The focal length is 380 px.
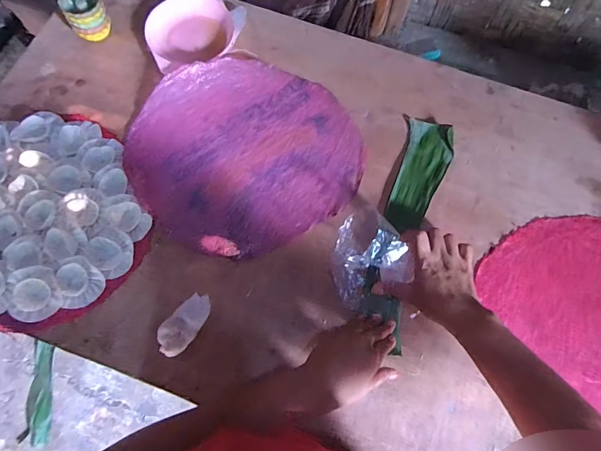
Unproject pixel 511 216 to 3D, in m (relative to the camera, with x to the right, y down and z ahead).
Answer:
(0.320, -0.014, 0.583)

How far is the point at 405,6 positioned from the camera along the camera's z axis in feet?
2.369

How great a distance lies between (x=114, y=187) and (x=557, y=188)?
673mm

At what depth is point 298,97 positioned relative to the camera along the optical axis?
2.081 ft

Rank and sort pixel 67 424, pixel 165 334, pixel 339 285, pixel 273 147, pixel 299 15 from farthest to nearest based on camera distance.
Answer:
pixel 67 424, pixel 299 15, pixel 273 147, pixel 339 285, pixel 165 334

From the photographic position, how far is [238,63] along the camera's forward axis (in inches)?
24.90

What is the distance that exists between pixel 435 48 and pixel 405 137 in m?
0.310

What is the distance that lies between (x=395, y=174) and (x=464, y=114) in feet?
0.549

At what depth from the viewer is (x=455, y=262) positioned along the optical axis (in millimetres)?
505

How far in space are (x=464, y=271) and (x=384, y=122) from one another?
10.70 inches

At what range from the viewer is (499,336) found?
43.6 cm

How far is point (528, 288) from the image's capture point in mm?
548

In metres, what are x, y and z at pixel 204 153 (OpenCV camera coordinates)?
(-0.153, -0.114, 0.597)

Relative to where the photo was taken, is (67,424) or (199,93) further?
(67,424)

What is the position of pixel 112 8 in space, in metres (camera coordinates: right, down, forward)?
(-0.330, -0.380, 0.658)

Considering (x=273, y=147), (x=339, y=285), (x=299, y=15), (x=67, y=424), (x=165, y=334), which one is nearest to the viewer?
(x=165, y=334)

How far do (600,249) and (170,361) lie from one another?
63.8 cm

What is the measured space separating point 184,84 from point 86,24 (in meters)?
0.182

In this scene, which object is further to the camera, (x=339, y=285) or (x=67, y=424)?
(x=67, y=424)

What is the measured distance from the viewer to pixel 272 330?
523 millimetres

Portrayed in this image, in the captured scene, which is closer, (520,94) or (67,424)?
(520,94)

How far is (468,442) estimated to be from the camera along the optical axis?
0.483 metres

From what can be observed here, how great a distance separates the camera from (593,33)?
701 millimetres
